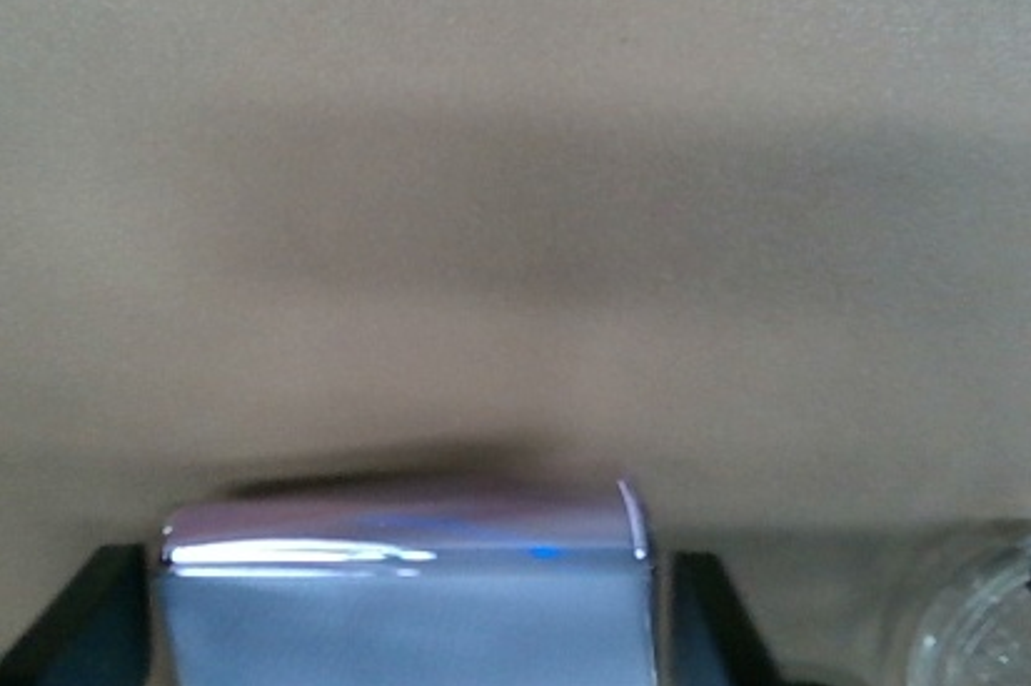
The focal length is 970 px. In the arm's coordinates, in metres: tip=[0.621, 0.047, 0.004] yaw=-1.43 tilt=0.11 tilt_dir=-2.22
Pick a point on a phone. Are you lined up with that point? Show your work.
Phone: at (403, 652)
Spot straight below the gripper: (419, 582)
Error right in the image ~ -0.003 m
Error up in the image ~ 0.002 m
Image right, in the arm's axes = (cos(yaw), sin(yaw)) = (cos(-1.43), sin(-1.43)) = (0.140, -0.990)
Image up, in the arm's axes = (-sin(yaw), cos(yaw)) = (0.990, 0.140)
Move = error right * image right + error up * image up = -0.003 * (0.140, -0.990) + 0.002 * (0.990, 0.140) = (0.002, 0.003) m
Goal = tip + move = (0.621, 0.047) + (0.002, 0.003) = (0.623, 0.050) m
Distance to move = sqrt(0.002**2 + 0.003**2) = 0.004 m
Lined up (within 0.02 m)? 0.004 < 0.02, so yes
